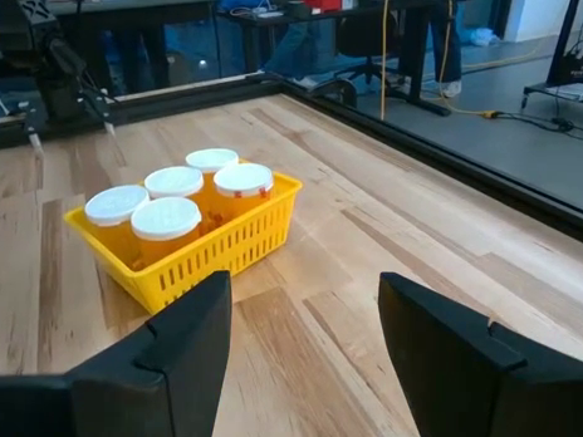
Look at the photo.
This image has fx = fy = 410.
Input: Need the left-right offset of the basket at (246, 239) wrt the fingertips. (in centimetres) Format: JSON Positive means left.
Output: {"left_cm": 3.0}
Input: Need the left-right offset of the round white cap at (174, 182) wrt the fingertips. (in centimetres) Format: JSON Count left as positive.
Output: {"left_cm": 8.6}
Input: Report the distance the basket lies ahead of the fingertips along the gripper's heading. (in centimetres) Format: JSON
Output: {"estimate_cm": 18.3}
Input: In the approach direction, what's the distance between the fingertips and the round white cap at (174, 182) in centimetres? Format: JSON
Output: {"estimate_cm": 20.4}
